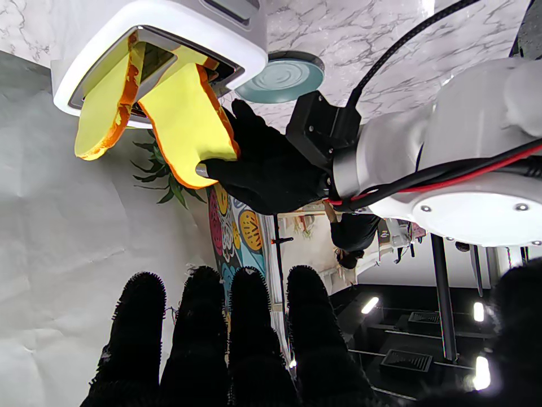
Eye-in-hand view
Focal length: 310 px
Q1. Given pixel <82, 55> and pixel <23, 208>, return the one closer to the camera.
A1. pixel <82, 55>

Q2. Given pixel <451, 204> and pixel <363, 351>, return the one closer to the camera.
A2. pixel <451, 204>

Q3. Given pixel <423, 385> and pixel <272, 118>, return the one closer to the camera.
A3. pixel <272, 118>

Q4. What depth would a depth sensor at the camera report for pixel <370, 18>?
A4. 48.6 centimeters

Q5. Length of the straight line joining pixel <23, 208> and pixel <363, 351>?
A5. 518.8 centimeters

